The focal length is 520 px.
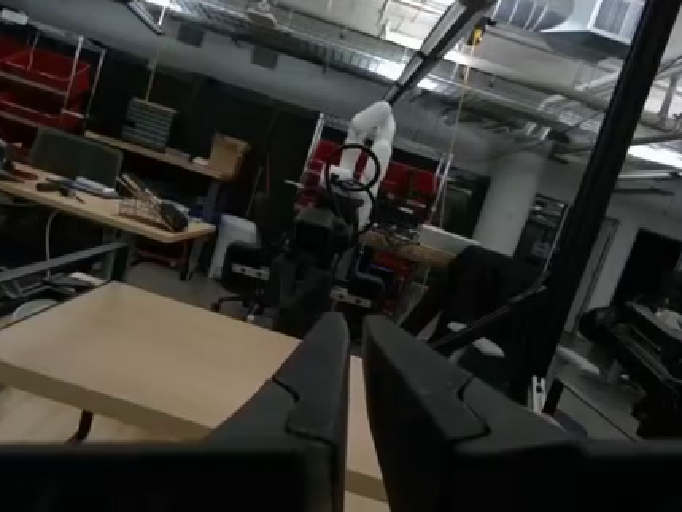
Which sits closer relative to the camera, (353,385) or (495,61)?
(353,385)

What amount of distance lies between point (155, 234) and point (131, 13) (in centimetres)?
347.1

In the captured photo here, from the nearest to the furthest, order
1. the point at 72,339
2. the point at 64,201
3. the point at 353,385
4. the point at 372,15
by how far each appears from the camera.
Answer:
the point at 72,339, the point at 353,385, the point at 64,201, the point at 372,15

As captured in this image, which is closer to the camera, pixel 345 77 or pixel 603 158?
pixel 603 158

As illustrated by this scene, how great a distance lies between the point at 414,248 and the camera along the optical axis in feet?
8.876

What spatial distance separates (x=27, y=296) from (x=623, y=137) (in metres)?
0.863

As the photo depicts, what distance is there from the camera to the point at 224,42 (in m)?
4.626

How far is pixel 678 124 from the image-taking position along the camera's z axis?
167.19 inches

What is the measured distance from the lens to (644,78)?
2.384 feet

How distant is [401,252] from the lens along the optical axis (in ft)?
8.926

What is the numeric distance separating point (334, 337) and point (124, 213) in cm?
222.0

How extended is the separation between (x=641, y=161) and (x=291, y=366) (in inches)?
213.77

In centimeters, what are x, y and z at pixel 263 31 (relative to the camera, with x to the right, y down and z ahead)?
(-71.5, -205.2, 462.7)

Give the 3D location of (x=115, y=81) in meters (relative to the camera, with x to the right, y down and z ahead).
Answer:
(-1.931, -1.488, 4.253)

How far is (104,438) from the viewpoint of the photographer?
0.459 m

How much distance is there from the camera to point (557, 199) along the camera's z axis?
4.873 meters

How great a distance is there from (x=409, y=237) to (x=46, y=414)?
92.84 inches

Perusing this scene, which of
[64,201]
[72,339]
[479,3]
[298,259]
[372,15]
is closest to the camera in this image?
[72,339]

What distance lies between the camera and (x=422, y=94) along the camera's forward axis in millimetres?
4974

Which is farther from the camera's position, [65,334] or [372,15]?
[372,15]

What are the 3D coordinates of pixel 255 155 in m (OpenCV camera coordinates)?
(-0.755, -0.881, 4.451)

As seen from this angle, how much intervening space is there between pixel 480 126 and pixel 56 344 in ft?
16.751

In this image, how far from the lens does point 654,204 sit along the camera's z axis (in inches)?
186.03
